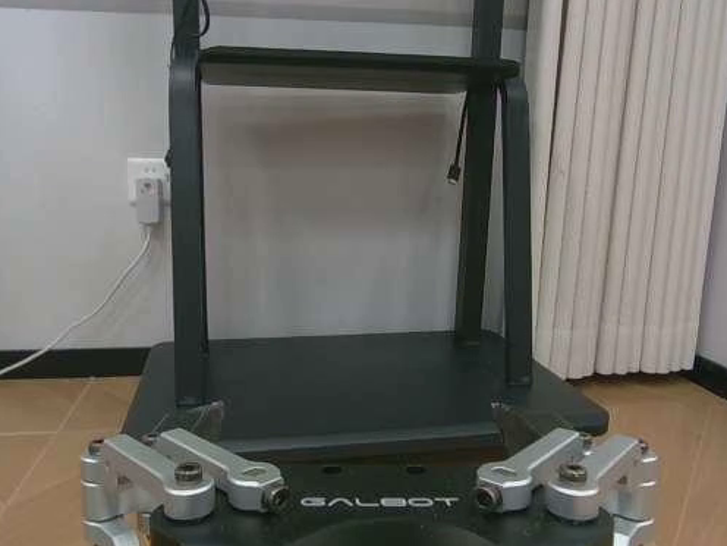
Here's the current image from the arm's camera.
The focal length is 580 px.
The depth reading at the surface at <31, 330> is one hundred eight centimetres.
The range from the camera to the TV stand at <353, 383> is ninety-three centimetres.
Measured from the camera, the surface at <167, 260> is one hundred eight centimetres away.
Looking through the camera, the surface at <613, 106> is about one hundred six centimetres away.
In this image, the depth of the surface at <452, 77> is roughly ninety centimetres.
